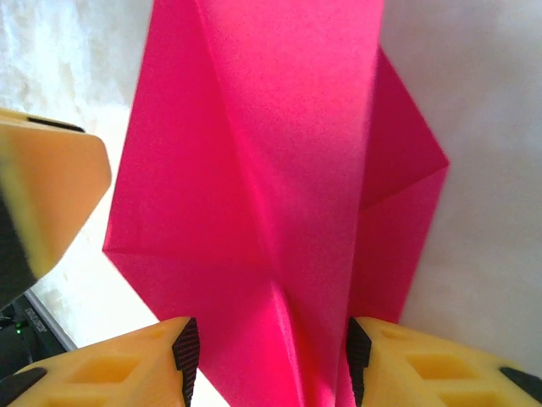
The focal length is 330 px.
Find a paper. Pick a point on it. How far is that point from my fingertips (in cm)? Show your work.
Where the fingertips would meet: at (273, 333), depth ~ 9.3 cm
Paper: at (264, 114), depth ~ 10.2 cm
Forward = object depth - fingertip depth = 10.2 - 9.3 = 0.9 cm
Right of the fingertips ~ -0.3 cm
Down from the fingertips ~ -6.4 cm
Distance = sqrt(forward**2 + right**2 + down**2) = sqrt(0.9**2 + (-0.3)**2 + (-6.4)**2) = 6.5 cm
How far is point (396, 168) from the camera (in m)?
0.085
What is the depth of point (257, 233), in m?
0.116
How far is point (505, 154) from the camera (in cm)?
7.2
